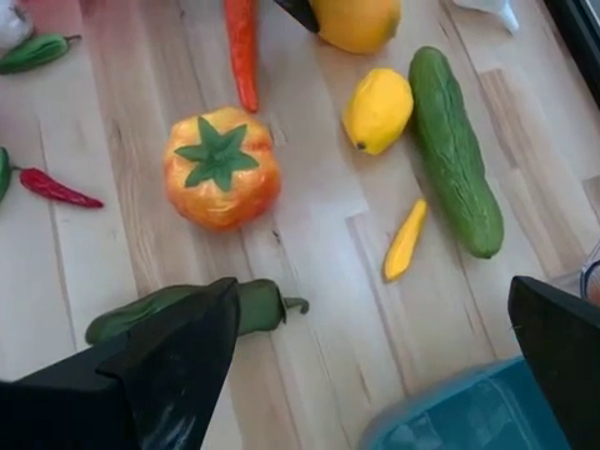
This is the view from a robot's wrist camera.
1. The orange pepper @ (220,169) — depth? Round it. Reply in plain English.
It's roughly 25cm from the lens.
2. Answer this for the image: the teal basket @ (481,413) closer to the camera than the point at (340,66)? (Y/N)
Y
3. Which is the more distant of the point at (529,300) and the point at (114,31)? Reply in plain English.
Farther: the point at (114,31)
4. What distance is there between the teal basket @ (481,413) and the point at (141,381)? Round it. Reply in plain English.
Roughly 27cm in a straight line.
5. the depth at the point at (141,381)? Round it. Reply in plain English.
Roughly 7cm from the viewpoint.
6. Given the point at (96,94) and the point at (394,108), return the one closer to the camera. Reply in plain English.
The point at (394,108) is closer to the camera.
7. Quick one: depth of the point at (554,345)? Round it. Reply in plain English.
Its depth is about 8cm.
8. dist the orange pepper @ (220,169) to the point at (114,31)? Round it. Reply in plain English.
approx 19cm
